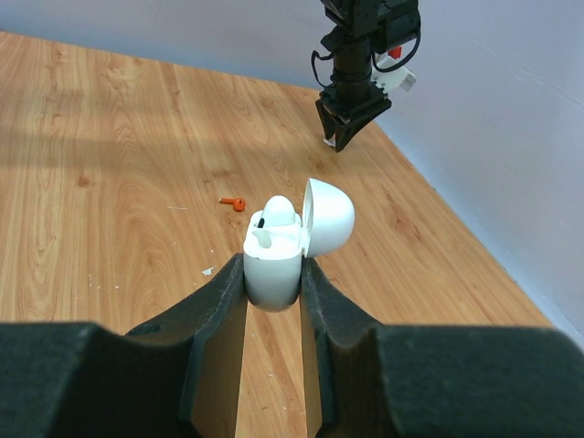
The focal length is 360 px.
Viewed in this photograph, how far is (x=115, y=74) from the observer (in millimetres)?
569

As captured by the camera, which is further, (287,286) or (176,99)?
(176,99)

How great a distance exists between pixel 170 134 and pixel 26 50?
0.260 metres

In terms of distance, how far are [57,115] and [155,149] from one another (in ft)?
0.421

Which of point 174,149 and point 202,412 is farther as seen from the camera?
point 174,149

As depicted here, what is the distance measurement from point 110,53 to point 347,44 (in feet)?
1.371

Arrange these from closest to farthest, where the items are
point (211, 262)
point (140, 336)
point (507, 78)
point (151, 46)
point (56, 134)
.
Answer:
point (140, 336), point (211, 262), point (56, 134), point (507, 78), point (151, 46)

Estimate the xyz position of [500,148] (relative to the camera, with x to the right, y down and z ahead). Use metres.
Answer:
(0.360, -0.123, 0.611)

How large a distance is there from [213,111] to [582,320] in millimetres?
652

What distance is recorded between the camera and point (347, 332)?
73mm

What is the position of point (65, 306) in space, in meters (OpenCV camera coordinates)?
(-0.188, 0.072, 0.291)

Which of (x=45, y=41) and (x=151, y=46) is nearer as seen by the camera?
(x=45, y=41)

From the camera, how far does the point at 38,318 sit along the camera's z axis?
0.909ft

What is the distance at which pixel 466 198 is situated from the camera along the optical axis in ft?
2.183

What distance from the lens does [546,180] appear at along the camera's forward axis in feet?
1.811

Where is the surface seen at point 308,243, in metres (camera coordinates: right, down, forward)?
(0.006, 0.008, 0.121)

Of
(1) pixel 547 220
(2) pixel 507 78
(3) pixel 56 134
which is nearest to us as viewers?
(3) pixel 56 134

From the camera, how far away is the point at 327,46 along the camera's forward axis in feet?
1.625

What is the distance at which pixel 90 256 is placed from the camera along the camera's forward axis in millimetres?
330

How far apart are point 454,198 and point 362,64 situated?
1.093 feet

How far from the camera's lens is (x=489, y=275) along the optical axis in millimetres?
553

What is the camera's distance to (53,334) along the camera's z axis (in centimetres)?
3.3

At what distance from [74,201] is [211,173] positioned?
0.170m
